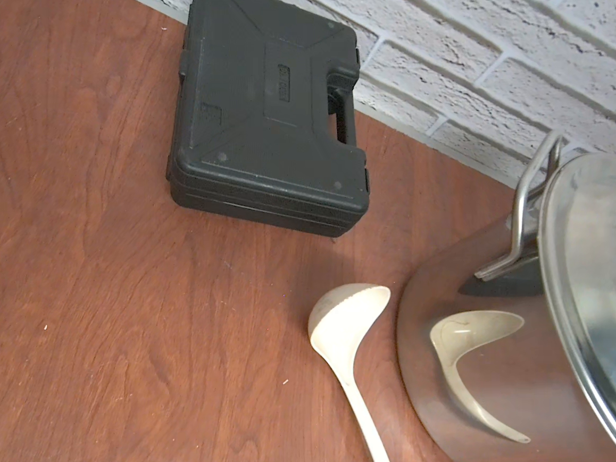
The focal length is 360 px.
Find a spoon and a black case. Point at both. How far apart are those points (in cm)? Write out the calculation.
Spoon: at (346, 311), depth ≈ 30.2 cm
Black case: at (260, 164), depth ≈ 31.1 cm
Offset in the image plane ≈ 13.8 cm
Depth offset = 31.1 - 30.2 = 0.9 cm
Straight-line distance = √(offset in the image plane² + depth offset²) = √(13.8² + 0.9²) = 13.8 cm
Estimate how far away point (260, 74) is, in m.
0.341
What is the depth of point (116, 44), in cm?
38.2
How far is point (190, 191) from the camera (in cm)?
31.4
